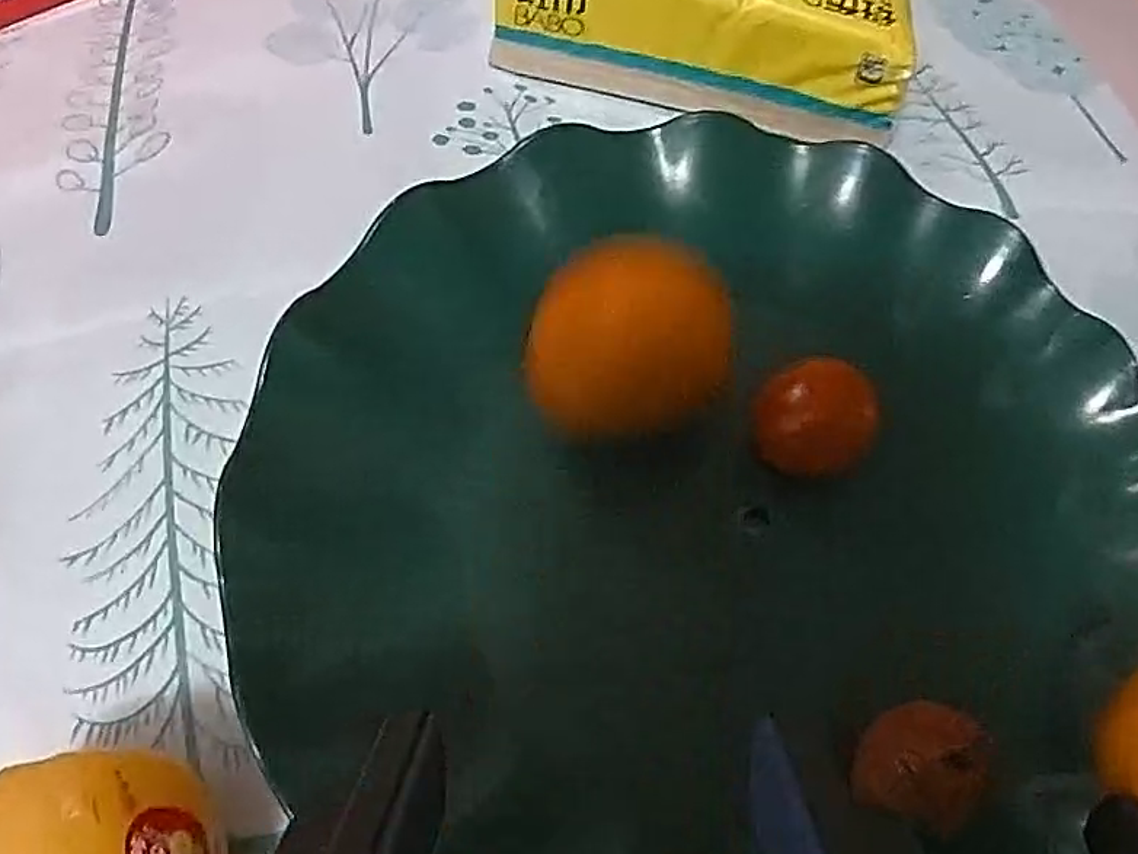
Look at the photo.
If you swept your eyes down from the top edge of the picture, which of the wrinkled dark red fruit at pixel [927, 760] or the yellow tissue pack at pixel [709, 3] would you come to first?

the yellow tissue pack

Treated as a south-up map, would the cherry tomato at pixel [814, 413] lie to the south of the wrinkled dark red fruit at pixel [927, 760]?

yes

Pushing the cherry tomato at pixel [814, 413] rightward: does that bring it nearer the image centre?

no

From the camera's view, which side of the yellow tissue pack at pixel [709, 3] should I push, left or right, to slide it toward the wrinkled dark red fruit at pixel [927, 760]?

left

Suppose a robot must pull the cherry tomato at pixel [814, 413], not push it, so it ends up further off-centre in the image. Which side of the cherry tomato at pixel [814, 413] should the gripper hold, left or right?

right

